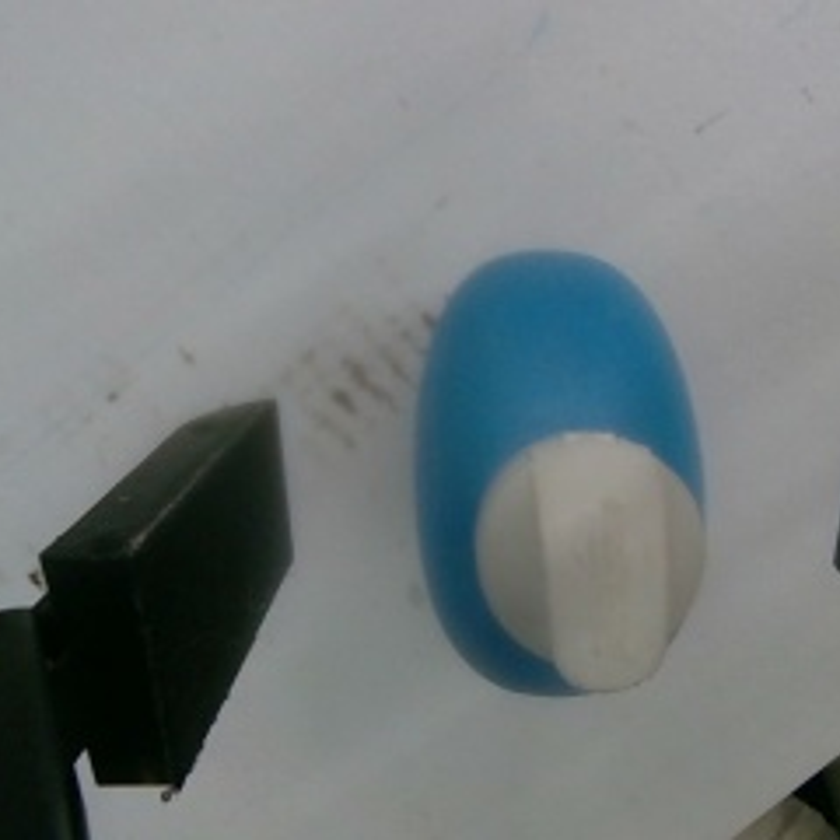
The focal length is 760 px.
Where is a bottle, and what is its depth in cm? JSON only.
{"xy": [554, 474], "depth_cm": 10.5}
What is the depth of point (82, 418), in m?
0.286
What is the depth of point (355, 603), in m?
0.297
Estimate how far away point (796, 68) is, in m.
0.293
